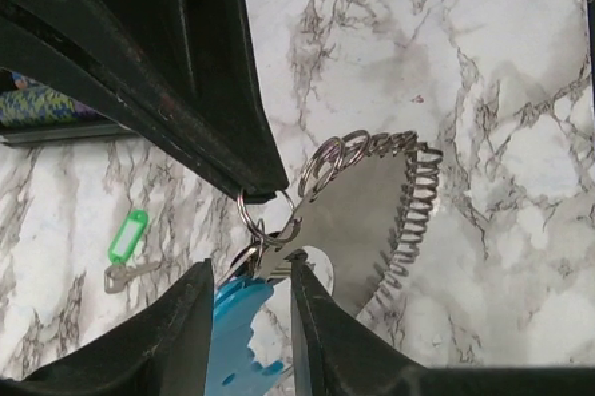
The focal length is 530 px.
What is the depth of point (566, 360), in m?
0.273
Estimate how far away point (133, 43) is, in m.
0.137
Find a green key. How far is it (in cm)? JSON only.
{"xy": [134, 225], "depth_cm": 43.5}
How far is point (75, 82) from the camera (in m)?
0.147
